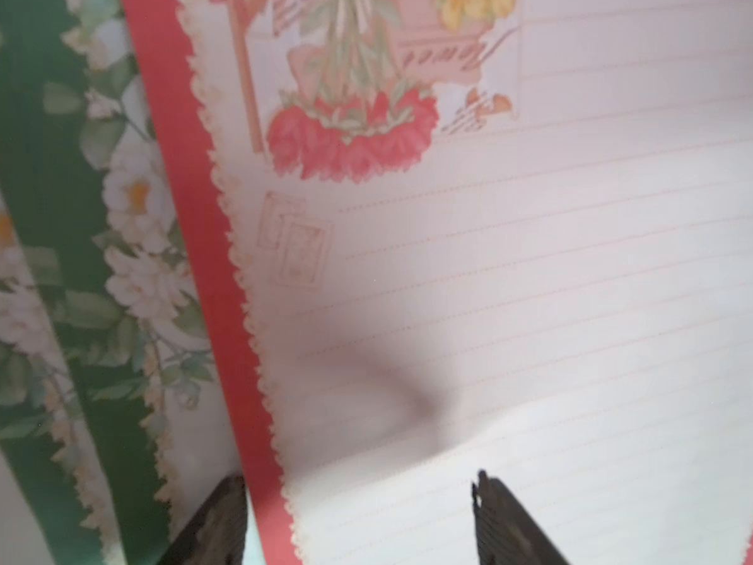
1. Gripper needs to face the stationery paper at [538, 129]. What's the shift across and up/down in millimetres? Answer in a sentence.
To point right at the stationery paper at [538, 129], I need to shift 37 mm to the right and 72 mm up.
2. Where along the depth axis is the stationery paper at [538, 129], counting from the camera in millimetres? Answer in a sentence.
From the viewpoint of this photo, the stationery paper at [538, 129] is 87 mm away.
